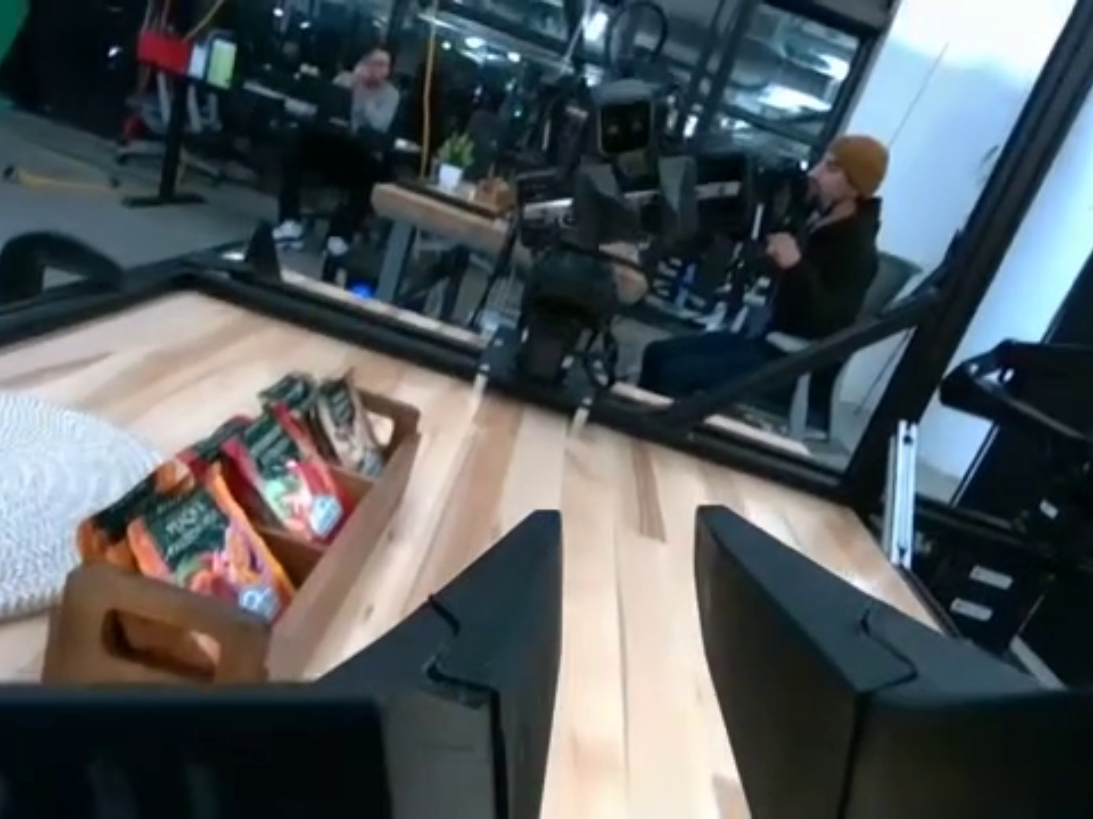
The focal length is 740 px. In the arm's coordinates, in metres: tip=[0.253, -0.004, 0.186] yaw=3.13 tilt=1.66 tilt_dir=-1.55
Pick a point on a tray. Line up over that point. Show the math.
Tray: at (267, 649)
Where the gripper would land: below the picture
Gap right in the picture ≈ -0.076 m
Gap up in the picture ≈ 0.127 m
Picture right, in the arm's axes = (cos(yaw), sin(yaw)) = (cos(3.13), sin(3.13)) = (-1.000, 0.012)
Picture up, in the arm's axes = (-sin(yaw), cos(yaw)) = (-0.012, -1.000)
Move = gap right × picture right + gap up × picture up = -0.076 × (-1.000, 0.012) + 0.127 × (-0.012, -1.000) = (0.074, -0.128) m
Goal = tip + move = (0.253, -0.004) + (0.074, -0.128) = (0.327, -0.132) m
Length of the move = √(0.074² + (-0.128)²) = 0.148 m
Lined up already (within 0.02 m)? 0.148 ≥ 0.02, so no
